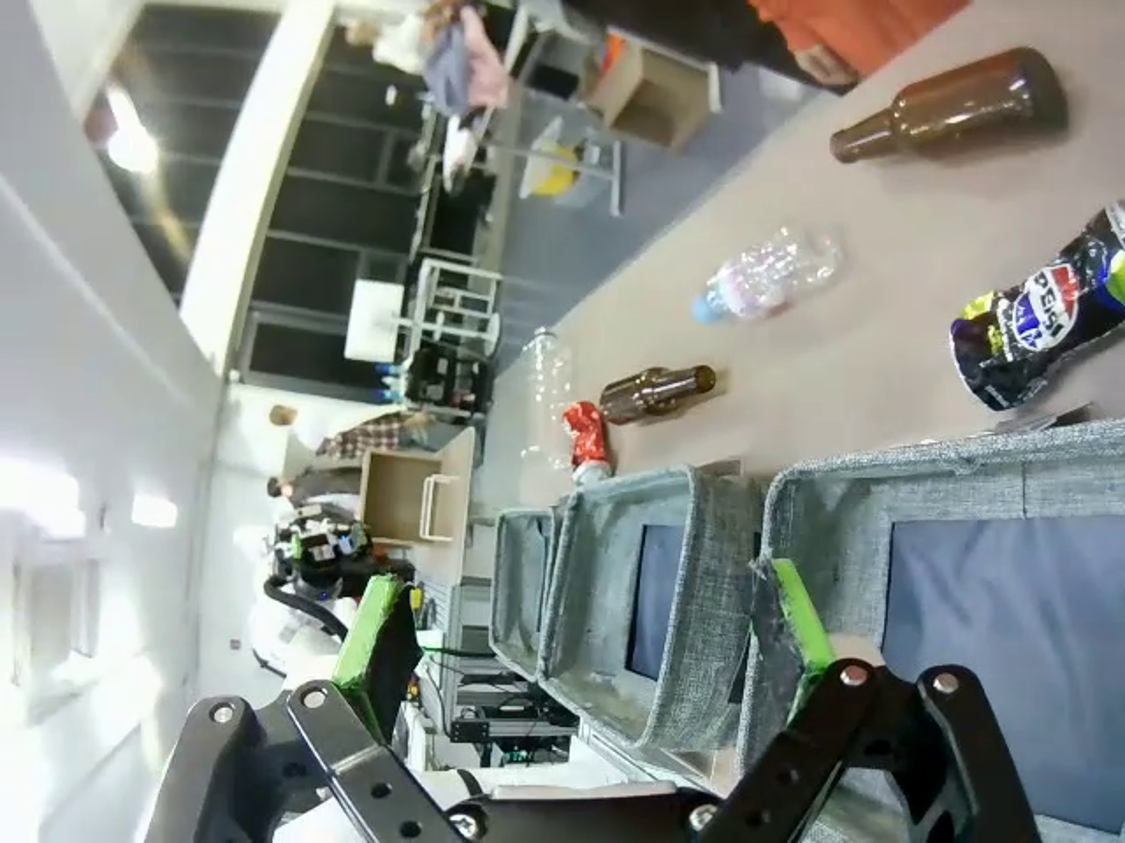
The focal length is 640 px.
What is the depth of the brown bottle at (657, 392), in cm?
70.8
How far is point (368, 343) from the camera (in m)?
4.675
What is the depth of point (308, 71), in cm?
402.9
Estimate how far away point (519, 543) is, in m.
1.023
